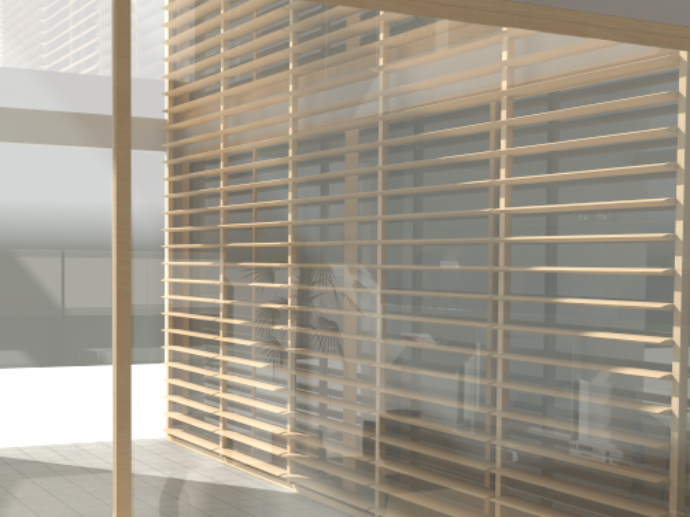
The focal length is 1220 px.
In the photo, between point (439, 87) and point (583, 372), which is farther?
point (583, 372)

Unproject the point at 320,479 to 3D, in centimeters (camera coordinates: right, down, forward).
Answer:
(-9, 80, 436)

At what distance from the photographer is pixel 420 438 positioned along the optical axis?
179 inches

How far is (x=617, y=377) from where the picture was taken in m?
4.97

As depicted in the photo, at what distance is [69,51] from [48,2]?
0.53 feet

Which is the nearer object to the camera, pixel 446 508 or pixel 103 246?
pixel 103 246

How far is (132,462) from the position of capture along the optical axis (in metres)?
4.05

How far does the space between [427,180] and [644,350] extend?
126 cm

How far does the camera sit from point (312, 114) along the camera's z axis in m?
4.34

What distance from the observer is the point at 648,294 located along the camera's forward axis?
16.5ft

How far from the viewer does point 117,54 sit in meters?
4.03

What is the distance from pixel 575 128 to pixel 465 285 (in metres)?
0.81

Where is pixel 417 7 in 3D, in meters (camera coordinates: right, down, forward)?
(0.27, -0.92, 4.54)

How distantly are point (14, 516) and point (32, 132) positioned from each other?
4.00ft

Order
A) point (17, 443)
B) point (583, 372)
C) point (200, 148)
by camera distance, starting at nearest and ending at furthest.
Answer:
point (17, 443)
point (200, 148)
point (583, 372)

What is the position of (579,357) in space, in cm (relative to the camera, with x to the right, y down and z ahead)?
(95, 40, 488)

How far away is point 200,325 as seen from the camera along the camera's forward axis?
416 centimetres

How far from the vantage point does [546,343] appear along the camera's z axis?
480 cm

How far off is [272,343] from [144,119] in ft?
2.86

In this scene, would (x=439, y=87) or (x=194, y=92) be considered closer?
(x=194, y=92)

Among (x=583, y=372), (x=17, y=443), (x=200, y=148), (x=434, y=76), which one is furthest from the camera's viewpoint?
(x=583, y=372)

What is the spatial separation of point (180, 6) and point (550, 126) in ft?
5.08

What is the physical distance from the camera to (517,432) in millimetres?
4746
